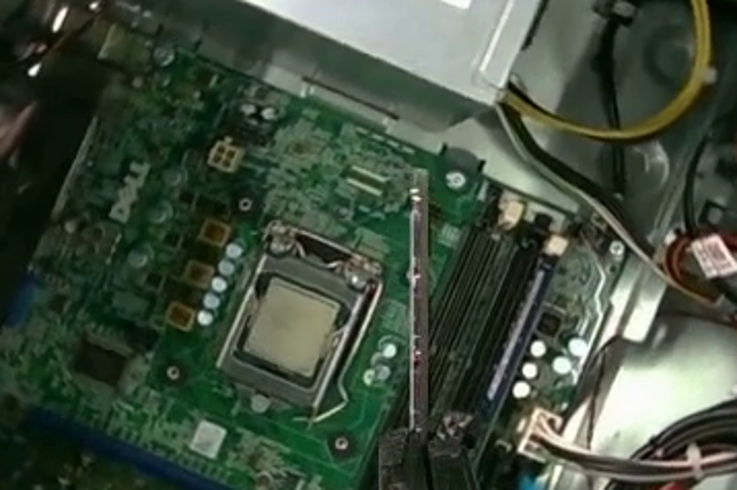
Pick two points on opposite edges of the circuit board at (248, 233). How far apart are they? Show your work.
Physical span ≈ 16.4 cm
Edges: (145, 472), (306, 100)
Span in the image = √((306 - 145)² + (472 - 100)²) = 405 px
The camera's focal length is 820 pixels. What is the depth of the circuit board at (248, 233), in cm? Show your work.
Distance from the camera = focal length · physical span / span in the image = 820 · 16.4 / 405 = 33.2 cm
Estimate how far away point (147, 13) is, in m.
0.345
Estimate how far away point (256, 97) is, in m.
0.339
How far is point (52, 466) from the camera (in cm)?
29.6
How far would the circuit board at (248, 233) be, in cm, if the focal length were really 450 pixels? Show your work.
Distance from the camera = focal length · physical span / span in the image = 450 · 16.4 / 405 = 18.2 cm
